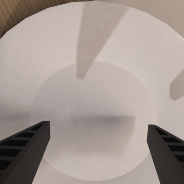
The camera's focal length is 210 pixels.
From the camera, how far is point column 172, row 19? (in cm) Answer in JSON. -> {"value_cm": 14.4}
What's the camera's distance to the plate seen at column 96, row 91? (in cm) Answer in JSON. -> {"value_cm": 15.6}
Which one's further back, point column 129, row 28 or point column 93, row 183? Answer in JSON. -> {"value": "point column 93, row 183"}
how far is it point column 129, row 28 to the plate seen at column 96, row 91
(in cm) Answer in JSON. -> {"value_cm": 4.9}
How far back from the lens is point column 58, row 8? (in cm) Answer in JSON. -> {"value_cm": 13.1}
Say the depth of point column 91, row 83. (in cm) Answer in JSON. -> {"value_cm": 15.4}
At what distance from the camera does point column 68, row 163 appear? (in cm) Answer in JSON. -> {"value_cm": 17.3}
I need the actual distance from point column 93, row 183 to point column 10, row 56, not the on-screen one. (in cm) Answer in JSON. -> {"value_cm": 11.7}
